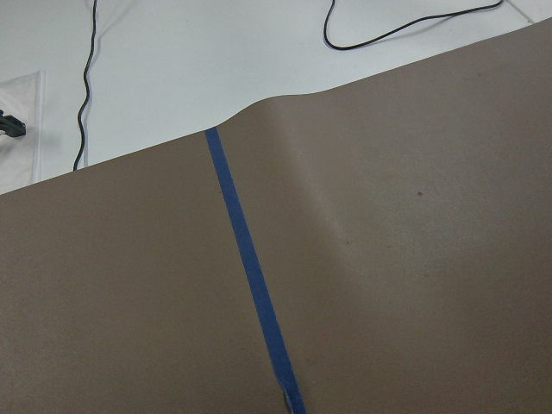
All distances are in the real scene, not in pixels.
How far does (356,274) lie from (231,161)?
0.413ft

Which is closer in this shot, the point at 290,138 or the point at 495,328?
the point at 495,328

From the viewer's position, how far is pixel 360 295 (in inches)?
9.37

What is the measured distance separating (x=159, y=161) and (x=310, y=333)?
17.5 centimetres

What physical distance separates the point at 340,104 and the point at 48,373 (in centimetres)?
27.2

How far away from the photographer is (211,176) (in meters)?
0.30

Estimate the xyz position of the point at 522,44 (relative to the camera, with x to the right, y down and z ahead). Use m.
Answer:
(0.201, -0.135, 0.327)

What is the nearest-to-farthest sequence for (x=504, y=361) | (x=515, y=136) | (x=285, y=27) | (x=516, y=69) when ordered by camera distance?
(x=504, y=361)
(x=515, y=136)
(x=516, y=69)
(x=285, y=27)

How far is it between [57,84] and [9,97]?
6.8 centimetres

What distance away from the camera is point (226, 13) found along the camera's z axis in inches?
22.79

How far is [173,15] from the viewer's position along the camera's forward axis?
591mm

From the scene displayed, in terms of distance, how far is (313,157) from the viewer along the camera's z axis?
295 millimetres

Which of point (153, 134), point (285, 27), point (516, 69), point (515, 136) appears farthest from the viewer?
point (285, 27)

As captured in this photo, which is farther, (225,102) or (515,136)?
(225,102)

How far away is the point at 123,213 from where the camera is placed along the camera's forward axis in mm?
292

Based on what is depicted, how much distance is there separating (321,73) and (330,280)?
327 mm

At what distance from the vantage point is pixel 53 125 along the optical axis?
503mm

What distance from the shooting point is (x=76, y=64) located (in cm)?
56.1

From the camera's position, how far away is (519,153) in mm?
275

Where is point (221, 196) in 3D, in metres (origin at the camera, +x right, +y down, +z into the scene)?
(-0.040, -0.009, 0.289)

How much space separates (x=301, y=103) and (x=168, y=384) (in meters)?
0.22

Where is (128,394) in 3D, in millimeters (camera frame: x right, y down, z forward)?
(-84, 105, 227)

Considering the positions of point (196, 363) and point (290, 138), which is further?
point (290, 138)
